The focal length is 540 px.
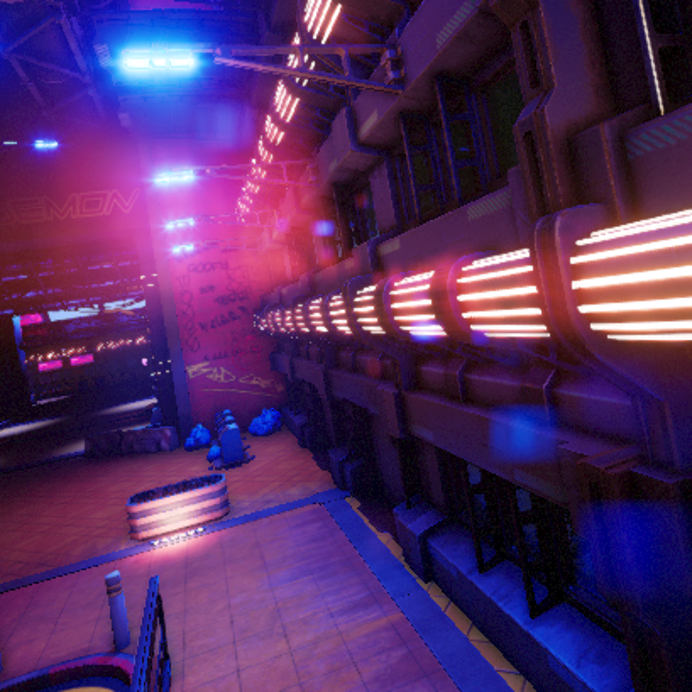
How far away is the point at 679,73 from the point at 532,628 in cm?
573

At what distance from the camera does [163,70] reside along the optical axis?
16.1 m

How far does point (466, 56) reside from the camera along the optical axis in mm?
5495

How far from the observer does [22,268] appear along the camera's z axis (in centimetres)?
2583

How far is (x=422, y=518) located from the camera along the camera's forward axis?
30.8ft

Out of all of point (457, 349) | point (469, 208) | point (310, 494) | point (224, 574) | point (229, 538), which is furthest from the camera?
point (310, 494)

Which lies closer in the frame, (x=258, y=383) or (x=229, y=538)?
(x=229, y=538)

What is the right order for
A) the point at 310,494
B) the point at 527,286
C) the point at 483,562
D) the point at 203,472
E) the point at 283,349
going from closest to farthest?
the point at 527,286, the point at 483,562, the point at 310,494, the point at 203,472, the point at 283,349

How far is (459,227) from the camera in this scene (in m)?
5.89

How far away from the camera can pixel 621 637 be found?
563cm

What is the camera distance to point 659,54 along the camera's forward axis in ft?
10.8

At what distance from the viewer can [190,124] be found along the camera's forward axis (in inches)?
826

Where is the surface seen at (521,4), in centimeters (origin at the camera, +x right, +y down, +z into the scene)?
(136, -264, 380)

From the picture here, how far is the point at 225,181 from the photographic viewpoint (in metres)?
22.5

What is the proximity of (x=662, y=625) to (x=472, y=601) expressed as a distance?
3.85m

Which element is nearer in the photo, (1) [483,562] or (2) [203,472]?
(1) [483,562]

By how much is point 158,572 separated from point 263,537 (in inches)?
81.5

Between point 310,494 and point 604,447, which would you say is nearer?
point 604,447

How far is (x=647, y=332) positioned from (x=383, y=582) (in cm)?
724

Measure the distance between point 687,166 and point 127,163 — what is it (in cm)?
2440

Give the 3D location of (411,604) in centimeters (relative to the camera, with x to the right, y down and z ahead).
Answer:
(99, 371, 850)

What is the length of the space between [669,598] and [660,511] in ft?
2.60

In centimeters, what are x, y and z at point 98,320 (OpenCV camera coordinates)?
(-2555, -301, 5740)
